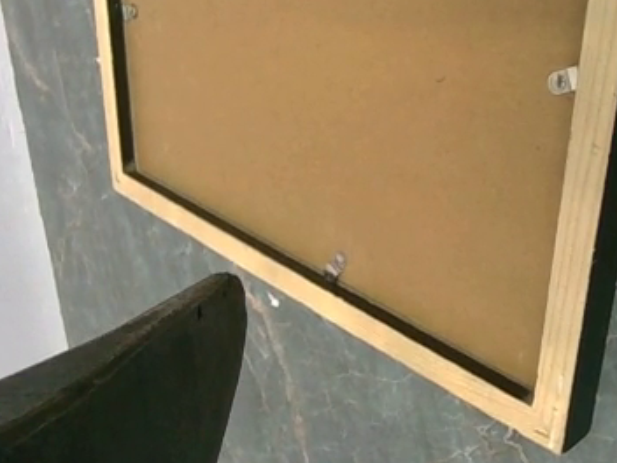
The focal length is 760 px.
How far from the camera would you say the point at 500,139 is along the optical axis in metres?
0.261

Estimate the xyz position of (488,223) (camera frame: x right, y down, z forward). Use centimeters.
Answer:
(6.7, -0.3, 27.8)

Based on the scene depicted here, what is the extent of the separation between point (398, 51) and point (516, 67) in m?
0.057

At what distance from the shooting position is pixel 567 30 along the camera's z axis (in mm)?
227

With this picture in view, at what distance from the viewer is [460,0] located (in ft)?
0.847

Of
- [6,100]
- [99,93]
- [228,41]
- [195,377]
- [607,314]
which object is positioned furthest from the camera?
[6,100]

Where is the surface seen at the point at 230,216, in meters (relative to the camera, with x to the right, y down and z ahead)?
(-0.039, -0.008, 0.420)

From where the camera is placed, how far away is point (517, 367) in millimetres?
282

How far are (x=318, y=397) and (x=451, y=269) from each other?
0.151 meters

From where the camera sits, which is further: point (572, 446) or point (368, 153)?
point (368, 153)

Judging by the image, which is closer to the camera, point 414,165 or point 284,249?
point 414,165

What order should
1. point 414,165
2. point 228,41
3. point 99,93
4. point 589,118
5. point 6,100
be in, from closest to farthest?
1. point 589,118
2. point 414,165
3. point 228,41
4. point 99,93
5. point 6,100

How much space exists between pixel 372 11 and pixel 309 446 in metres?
0.257

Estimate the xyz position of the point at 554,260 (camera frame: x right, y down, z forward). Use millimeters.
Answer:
(83, 10, 247)

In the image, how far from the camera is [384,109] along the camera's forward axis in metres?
0.305

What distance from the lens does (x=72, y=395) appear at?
96 millimetres

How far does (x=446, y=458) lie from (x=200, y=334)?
0.823ft

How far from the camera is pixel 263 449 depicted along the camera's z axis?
0.487 metres

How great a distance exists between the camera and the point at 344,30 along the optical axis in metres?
0.311

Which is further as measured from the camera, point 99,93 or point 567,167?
point 99,93

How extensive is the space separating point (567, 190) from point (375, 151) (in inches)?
3.94

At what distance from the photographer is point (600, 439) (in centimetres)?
27.5

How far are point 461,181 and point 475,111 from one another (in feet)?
0.096
